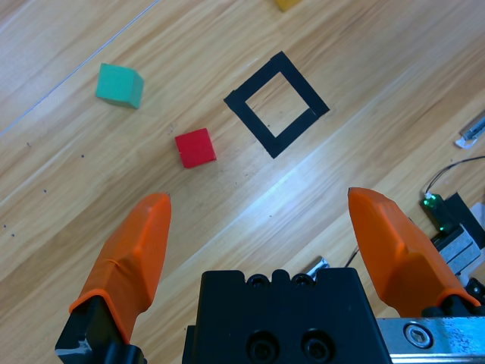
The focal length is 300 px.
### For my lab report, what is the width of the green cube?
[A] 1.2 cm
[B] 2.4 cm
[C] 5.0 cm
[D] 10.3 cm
[C] 5.0 cm

